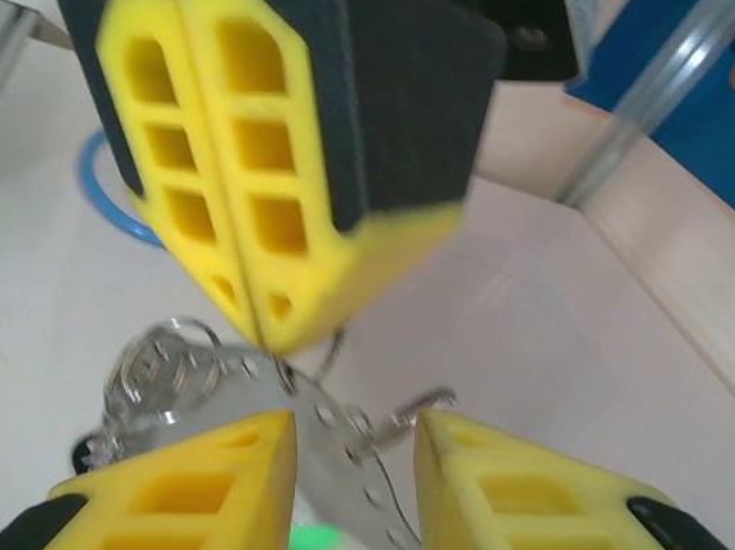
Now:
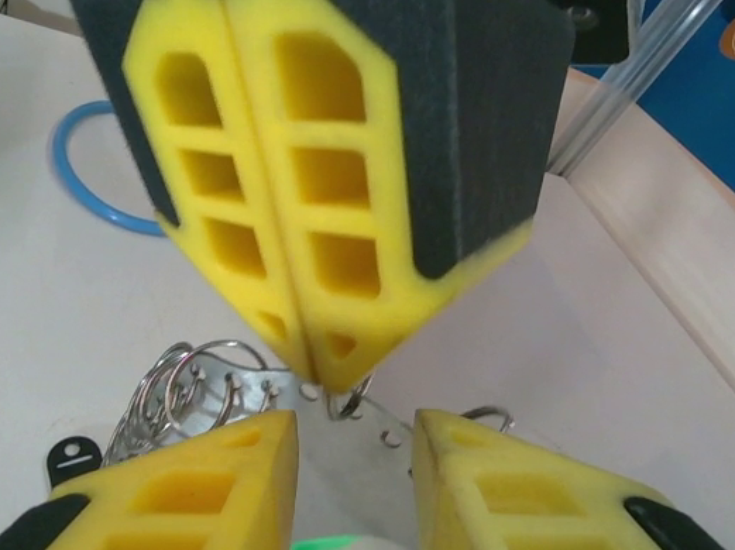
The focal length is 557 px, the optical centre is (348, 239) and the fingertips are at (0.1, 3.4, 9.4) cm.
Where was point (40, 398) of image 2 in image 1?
[60, 401]
